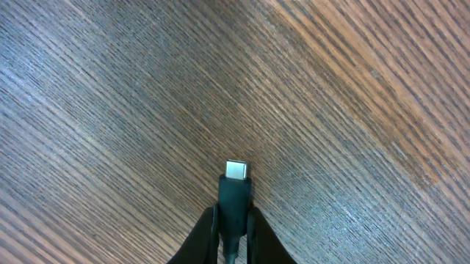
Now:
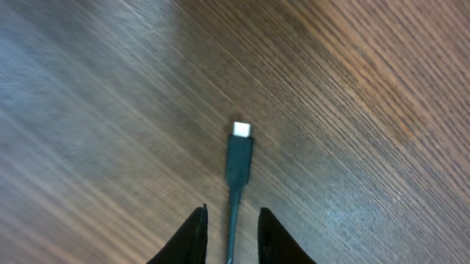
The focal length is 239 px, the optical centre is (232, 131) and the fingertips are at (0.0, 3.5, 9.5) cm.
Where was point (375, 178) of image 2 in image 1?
[388, 229]
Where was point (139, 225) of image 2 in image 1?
out of view
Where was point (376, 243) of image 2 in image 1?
out of view
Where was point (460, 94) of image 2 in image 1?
out of view
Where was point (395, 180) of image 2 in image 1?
[413, 233]
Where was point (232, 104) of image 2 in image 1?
[210, 135]
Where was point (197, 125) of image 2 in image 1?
[168, 160]
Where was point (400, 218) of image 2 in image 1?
out of view
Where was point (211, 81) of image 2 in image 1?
[182, 105]
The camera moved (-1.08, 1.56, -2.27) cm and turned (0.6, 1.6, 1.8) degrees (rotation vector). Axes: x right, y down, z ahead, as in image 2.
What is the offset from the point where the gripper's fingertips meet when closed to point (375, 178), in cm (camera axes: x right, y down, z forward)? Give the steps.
Same point in image 1: (388, 229)
Lens distortion: small
Corrected for the turn = (388, 229) rotated by (-0.6, -1.6, -1.8) degrees = (382, 225)
Shift in y = 225 - 178 = 47 px
Pixels from centre = 225 - 131 = 94 px
Depth = (focal length * move down - pixels from centre * move ahead) / shift = (239 * 1.56 - 94 * (-2.27)) / 47 = (372.84 - (-213.38)) / 47 = 586.22 / 47 = 12.5 cm
Right of the camera = (x - centre x) * depth / focal length = (375 - 232) * 12.5 / 239 = 7.5 cm
Down from the camera = (y - centre y) * depth / focal length = (178 - 131) * 12.5 / 239 = 2.5 cm
From the fingertips = (right, down, depth) - fingertips = (7.5, 2.5, 12.5) - (0.0, 3.5, 9.5) = (7.5, -1.0, 3.0) cm
Is that point where the fingertips would close? no
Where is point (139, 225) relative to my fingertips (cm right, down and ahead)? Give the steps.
Same point in image 1: out of view, so can't triangulate
Estimated depth ~ 12.5 cm
Right of the camera = (x - centre x) * depth / focal length = (139 - 232) * 12.5 / 239 = -4.9 cm
Down from the camera = (y - centre y) * depth / focal length = (225 - 131) * 12.5 / 239 = 4.9 cm
From the fingertips = (right, down, depth) - fingertips = (-4.9, 4.9, 12.5) - (0.0, 3.5, 9.5) = (-4.9, 1.4, 3.0) cm
Is that point where the fingertips would close? no
